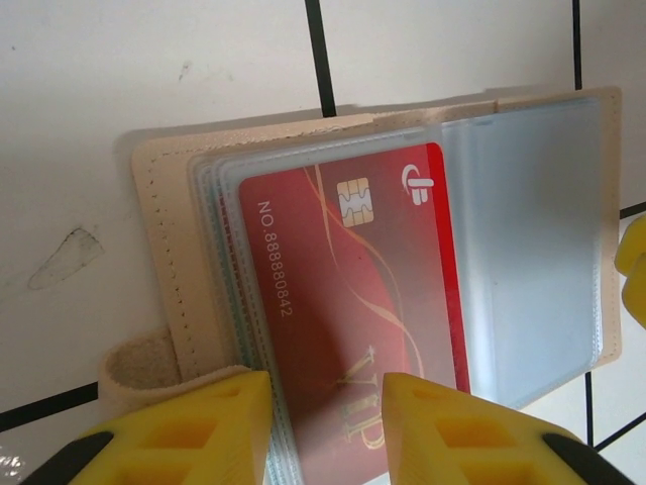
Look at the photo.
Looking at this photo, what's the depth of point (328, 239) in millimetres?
94 mm
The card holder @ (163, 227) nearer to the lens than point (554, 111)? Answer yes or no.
yes
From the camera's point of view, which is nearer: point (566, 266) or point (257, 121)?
point (257, 121)
